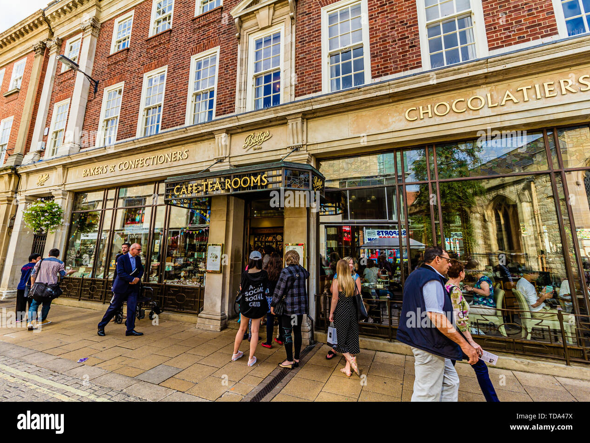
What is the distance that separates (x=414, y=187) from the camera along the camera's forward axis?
5.82m

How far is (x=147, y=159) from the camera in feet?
28.4

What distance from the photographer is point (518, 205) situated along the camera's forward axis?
5198mm

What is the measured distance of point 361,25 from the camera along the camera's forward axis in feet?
22.0

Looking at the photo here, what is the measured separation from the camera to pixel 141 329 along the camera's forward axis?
21.9 feet

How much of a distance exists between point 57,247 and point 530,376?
1501 centimetres

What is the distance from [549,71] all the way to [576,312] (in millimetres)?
4563

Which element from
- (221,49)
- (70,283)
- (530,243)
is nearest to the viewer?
(530,243)

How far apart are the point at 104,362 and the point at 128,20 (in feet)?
45.6

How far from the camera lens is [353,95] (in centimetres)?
597

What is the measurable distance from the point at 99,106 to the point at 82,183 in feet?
11.7

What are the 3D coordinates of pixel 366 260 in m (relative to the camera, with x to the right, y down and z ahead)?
(1.78, 0.97, 6.14)

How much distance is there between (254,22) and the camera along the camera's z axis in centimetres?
787

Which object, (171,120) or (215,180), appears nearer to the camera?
(215,180)

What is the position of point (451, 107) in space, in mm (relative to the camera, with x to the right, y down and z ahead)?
(3389, -2457, 5328)

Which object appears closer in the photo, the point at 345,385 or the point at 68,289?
the point at 345,385

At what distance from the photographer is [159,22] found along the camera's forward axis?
33.3 feet

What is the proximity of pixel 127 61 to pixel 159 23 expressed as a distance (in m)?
2.07

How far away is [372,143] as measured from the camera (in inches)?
233

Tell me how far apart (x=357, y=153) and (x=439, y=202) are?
7.41 ft
